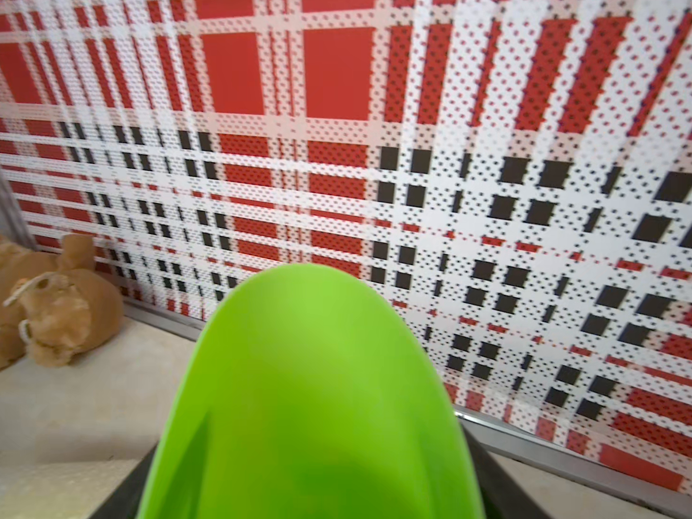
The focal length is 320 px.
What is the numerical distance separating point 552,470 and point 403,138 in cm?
37.3

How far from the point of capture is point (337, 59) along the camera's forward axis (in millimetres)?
296

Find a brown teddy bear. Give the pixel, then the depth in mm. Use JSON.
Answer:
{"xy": [40, 305], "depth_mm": 387}

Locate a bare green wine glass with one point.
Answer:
[310,398]

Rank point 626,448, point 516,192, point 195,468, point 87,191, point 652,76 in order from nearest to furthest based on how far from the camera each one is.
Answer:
point 195,468, point 652,76, point 516,192, point 626,448, point 87,191

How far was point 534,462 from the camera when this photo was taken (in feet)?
1.260

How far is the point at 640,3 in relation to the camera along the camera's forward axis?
0.233m

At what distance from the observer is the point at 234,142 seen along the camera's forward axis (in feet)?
1.203

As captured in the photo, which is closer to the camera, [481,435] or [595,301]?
[595,301]

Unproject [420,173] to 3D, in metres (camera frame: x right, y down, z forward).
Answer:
(0.071, -0.079, 0.327)

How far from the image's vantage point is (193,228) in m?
0.452

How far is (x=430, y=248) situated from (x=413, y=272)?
0.116 feet

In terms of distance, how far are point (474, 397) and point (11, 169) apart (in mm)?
821

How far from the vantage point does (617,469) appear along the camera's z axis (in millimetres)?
394

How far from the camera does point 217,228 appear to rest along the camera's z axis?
44.0 centimetres

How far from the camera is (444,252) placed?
0.361 metres

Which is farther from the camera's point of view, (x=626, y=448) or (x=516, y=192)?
(x=626, y=448)

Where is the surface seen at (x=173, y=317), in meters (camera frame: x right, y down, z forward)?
(-0.314, 0.099, 0.543)

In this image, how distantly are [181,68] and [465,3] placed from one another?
288 mm
